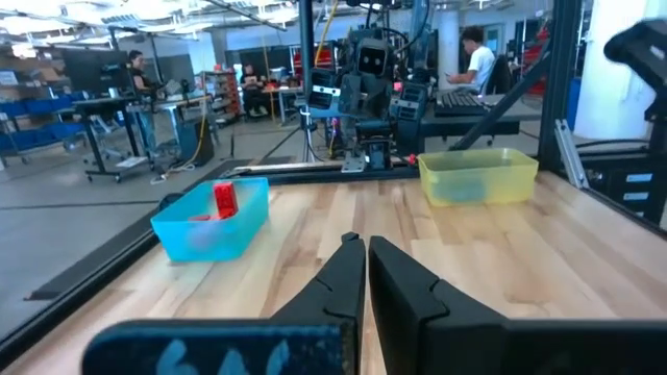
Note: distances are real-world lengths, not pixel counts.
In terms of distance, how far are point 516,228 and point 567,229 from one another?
58 millimetres

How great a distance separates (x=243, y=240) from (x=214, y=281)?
0.217ft

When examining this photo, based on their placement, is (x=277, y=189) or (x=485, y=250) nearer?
(x=485, y=250)

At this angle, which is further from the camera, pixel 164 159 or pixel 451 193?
pixel 164 159

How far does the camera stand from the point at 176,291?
1.241 ft

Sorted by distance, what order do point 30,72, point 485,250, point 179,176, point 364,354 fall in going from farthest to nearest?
1. point 30,72
2. point 179,176
3. point 485,250
4. point 364,354

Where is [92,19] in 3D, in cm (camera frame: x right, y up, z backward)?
(-272.4, 191.2, -372.2)

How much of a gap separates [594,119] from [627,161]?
2622mm

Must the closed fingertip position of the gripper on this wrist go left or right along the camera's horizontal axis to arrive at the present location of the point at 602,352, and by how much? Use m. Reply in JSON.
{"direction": "right", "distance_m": 0.018}

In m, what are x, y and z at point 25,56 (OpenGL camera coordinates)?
(-3.428, 1.476, -3.689)

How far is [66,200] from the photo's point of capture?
278.2 cm

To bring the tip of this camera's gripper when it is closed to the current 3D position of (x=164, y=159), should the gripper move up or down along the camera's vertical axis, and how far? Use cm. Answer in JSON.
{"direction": "up", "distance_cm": 33.5}

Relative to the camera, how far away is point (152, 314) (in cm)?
34.7

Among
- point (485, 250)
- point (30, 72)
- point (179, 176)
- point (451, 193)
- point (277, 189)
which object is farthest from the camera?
point (30, 72)

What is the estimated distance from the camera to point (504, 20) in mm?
3183

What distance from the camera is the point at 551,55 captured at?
0.632m

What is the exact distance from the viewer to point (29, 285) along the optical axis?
1.760 metres

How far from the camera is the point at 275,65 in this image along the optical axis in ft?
13.118

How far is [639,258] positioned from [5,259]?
286.8cm

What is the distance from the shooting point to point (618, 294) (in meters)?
0.306

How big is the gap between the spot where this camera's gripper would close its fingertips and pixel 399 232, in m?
0.342

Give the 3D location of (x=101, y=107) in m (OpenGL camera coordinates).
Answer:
(-2.296, 0.810, -3.266)

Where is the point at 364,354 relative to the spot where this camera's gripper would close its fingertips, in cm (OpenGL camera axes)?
(1.3, -11.6, -16.8)

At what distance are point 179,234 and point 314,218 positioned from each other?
0.601 feet

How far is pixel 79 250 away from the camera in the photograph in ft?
6.634

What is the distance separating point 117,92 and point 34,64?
51.42 inches

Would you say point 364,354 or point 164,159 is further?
point 164,159
